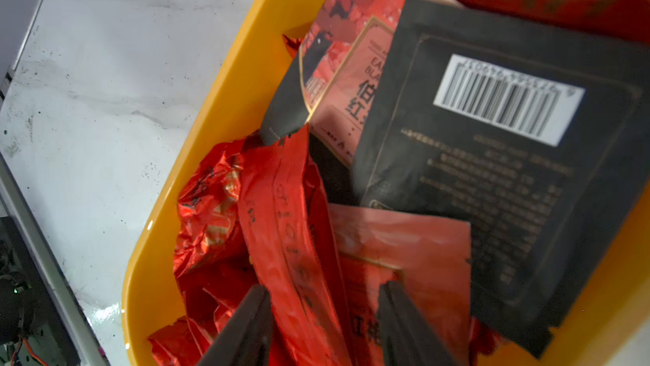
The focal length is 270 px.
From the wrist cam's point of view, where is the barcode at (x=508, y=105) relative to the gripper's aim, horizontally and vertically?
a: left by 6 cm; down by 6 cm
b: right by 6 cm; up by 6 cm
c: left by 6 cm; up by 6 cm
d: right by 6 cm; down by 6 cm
b
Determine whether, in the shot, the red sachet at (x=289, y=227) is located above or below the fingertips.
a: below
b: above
b
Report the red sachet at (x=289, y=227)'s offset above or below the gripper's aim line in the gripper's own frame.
up by 2 cm
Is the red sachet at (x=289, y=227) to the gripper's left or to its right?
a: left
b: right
a
